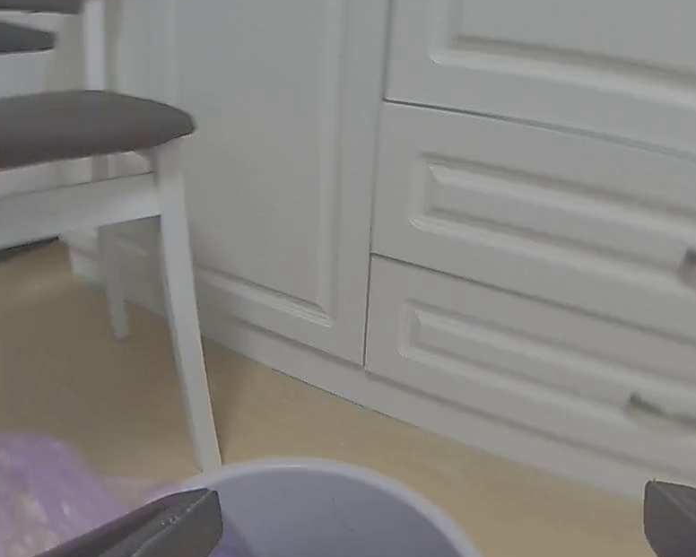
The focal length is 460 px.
The point at (457, 116) or the point at (231, 136): which one is nearer the camera?
(a) the point at (231, 136)
(b) the point at (457, 116)
-> b
Along the viewing direction, how far away is the point at (679, 330)?
(a) 28.3 cm
(b) 40.7 cm
-> b
Compute the depth of the point at (307, 67) in camera coordinates.
(a) 52.5 cm
(b) 8.2 cm
(c) 15.2 cm
(d) 28.2 cm
-> a
